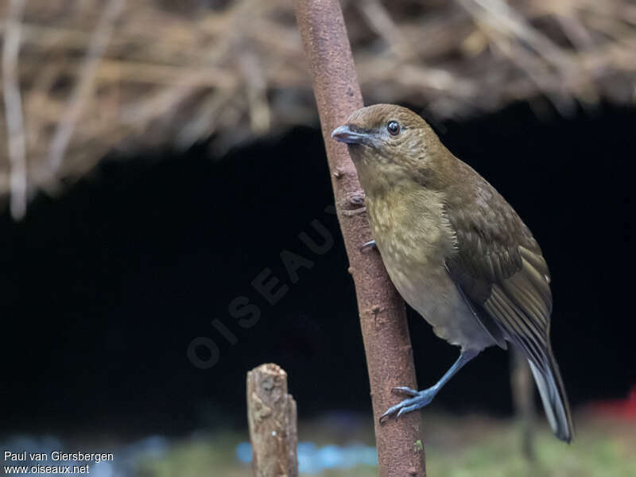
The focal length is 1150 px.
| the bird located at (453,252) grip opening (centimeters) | 7.7 |
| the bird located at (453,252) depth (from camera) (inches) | 25.0 |
